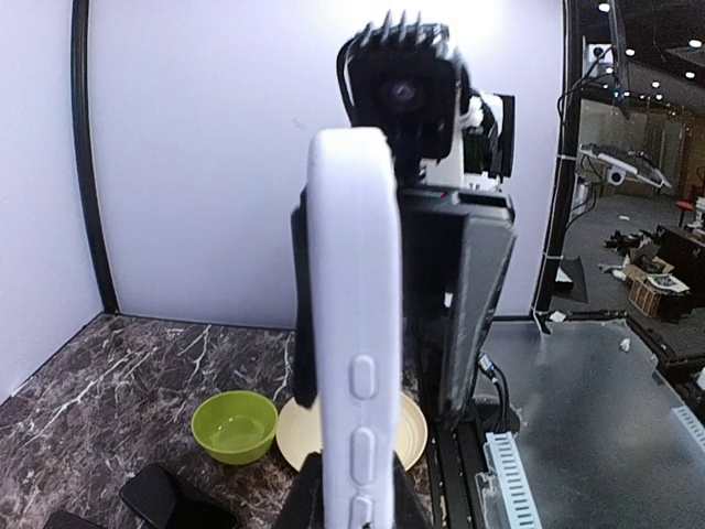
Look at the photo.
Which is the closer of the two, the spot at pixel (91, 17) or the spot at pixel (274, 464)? Pretty sure it's the spot at pixel (274, 464).
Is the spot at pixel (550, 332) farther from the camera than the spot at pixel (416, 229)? yes
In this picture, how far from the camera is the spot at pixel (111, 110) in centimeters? The depth is 67.0 centimetres.
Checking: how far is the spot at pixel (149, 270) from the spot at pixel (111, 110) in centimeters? Approximately 37.7 centimetres.
